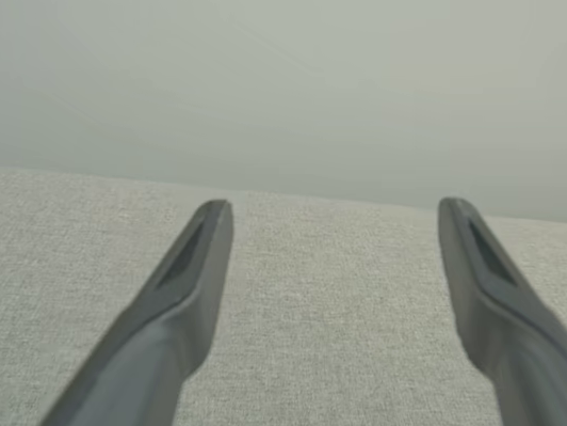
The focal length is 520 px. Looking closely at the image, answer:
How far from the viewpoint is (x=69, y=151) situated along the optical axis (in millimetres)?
665

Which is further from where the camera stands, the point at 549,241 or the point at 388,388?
the point at 549,241

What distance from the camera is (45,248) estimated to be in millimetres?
328

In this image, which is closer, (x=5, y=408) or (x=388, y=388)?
(x=5, y=408)

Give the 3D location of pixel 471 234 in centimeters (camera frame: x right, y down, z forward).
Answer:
(3.4, 0.4, 9.3)

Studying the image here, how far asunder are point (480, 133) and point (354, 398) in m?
0.51

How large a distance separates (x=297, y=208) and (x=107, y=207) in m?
0.15

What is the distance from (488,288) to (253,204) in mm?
350

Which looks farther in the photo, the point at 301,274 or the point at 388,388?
the point at 301,274

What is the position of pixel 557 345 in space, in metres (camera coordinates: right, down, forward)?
(0.038, 0.018, 0.070)

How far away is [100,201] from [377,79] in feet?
1.25

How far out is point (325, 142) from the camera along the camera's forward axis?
0.68 meters

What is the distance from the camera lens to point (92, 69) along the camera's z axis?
0.61 metres

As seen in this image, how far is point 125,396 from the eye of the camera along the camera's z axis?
2.66 inches

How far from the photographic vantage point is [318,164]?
69.4cm

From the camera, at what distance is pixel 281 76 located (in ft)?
2.05

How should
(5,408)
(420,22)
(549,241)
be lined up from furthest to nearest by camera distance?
(420,22) > (549,241) > (5,408)

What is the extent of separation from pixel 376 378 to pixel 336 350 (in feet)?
0.09

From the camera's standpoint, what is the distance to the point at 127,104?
634mm

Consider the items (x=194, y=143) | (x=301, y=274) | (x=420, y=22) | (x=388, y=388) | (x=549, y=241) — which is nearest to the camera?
(x=388, y=388)

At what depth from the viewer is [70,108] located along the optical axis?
0.63 m

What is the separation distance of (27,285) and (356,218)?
0.803 ft

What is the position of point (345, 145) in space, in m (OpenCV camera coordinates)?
(0.082, -0.090, 0.680)
